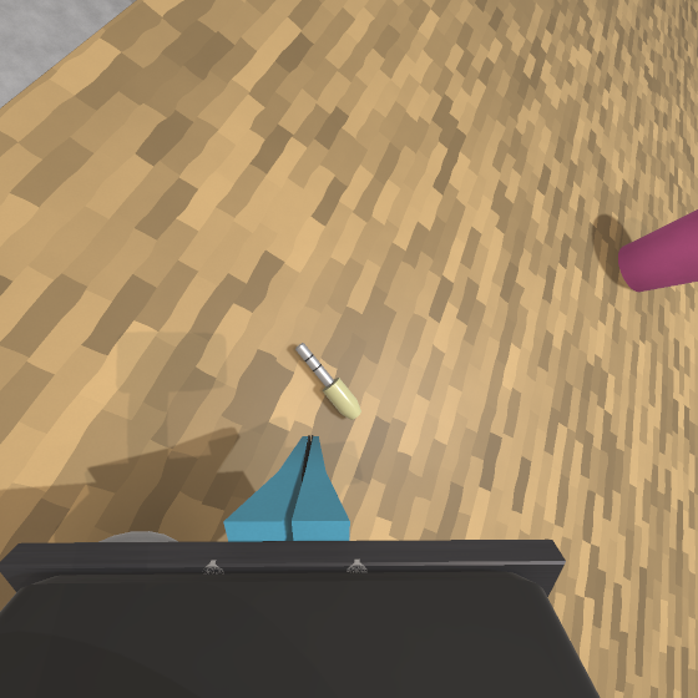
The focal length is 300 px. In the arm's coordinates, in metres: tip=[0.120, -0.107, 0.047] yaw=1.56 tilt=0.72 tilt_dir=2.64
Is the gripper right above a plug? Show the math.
Plug: pixel (333, 387)
Spot straight below the gripper: (286, 431)
Error right in the picture ≈ 0.024 m
Error up in the picture ≈ 0.025 m
Picture right, in the arm's axes = (cos(yaw), sin(yaw)) = (cos(1.56), sin(1.56)) = (0.011, 1.000)
Picture up, in the arm's axes = (-sin(yaw), cos(yaw)) = (-1.000, 0.011)
Move = error right × picture right + error up × picture up = 0.024 × (0.011, 1.000) + 0.025 × (-1.000, 0.011) = (-0.025, 0.024) m
Target = tip + move = (0.120, -0.107) + (-0.025, 0.024) = (0.095, -0.083) m
Distance to move = √((-0.025)² + 0.024²) = 0.035 m
Lined up (within 0.02 m)? 0.035 ≥ 0.02, so no
